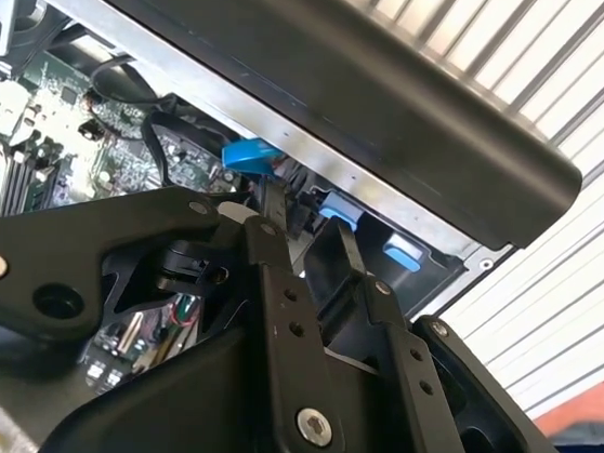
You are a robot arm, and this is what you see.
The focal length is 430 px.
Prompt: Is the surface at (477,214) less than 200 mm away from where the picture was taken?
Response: Yes.

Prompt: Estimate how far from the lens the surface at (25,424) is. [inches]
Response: Depth: 2.4 in.

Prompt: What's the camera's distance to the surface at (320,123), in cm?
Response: About 14.5 cm from the camera.

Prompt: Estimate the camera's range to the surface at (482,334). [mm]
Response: Depth: 395 mm.

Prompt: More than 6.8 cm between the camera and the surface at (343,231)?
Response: Yes.

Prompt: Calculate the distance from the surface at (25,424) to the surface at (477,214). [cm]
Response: Best guess: 14.2 cm.

